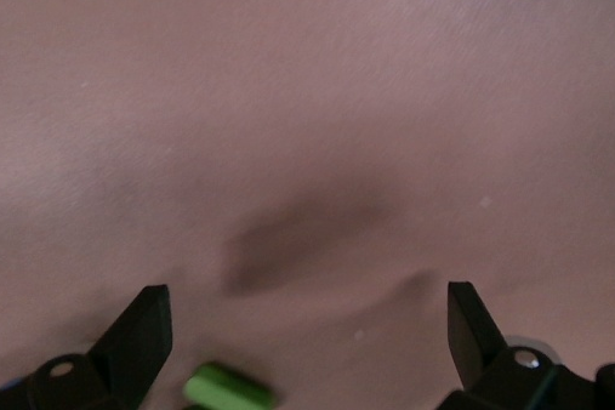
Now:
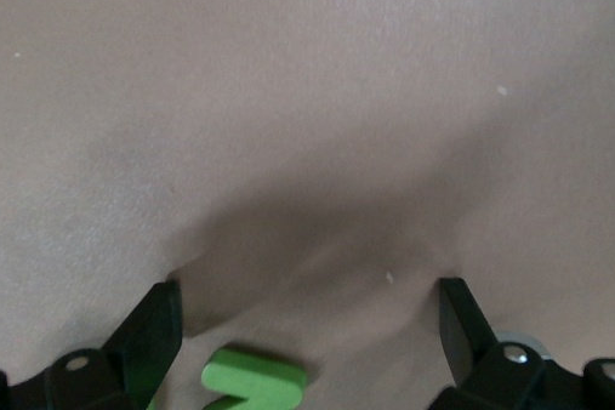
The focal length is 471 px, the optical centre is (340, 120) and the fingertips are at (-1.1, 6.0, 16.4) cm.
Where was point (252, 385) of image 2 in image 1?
[226, 402]
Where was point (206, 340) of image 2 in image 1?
[190, 354]
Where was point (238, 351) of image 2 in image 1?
[219, 369]
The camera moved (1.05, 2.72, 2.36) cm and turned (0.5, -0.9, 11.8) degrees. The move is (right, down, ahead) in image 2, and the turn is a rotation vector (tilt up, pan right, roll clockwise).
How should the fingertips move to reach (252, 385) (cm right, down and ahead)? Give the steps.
In image 1: (226, 402)
Lens distortion: small
Without the rotation = (226, 402) rotated by (-0.5, 0.9, -11.8) degrees = (294, 424)
Parallax in x = 294 − 252 = 42 px
Pixels from centre = 294 − 340 = -46 px
Depth = (focal length × move right − pixels from centre × move ahead) / parallax = (471 × 1.05 − (-46) × 2.36) / 42 = (494.55 − (-108.56)) / 42 = 603.11 / 42 = 14.4 cm
Right of the camera = (x − centre x) × depth / focal length = (252 − 340) × 14.4 / 471 = -2.7 cm
Down from the camera = (y − centre y) × depth / focal length = (385 − 120) × 14.4 / 471 = 8.1 cm
From the fingertips = (right, down, depth) − fingertips = (-2.7, 8.1, 14.4) − (-1.1, 6.0, 16.4) = (-1.6, 2.1, -2.0) cm
Between the fingers? no
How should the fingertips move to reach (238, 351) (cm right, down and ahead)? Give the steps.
In image 1: (219, 369)
Lens distortion: small
Without the rotation = (219, 369) rotated by (-0.5, 0.9, -11.8) degrees = (280, 392)
Parallax in x = 280 − 238 = 42 px
Pixels from centre = 280 − 340 = -60 px
Depth = (focal length × move right − pixels from centre × move ahead) / parallax = (471 × 1.05 − (-60) × 2.36) / 42 = (494.55 − (-141.6)) / 42 = 636.15 / 42 = 15.1 cm
Right of the camera = (x − centre x) × depth / focal length = (238 − 340) × 15.1 / 471 = -3.3 cm
Down from the camera = (y − centre y) × depth / focal length = (351 − 120) × 15.1 / 471 = 7.4 cm
From the fingertips = (right, down, depth) − fingertips = (-3.3, 7.4, 15.1) − (-1.1, 6.0, 16.4) = (-2.2, 1.4, -1.3) cm
Between the fingers? maybe
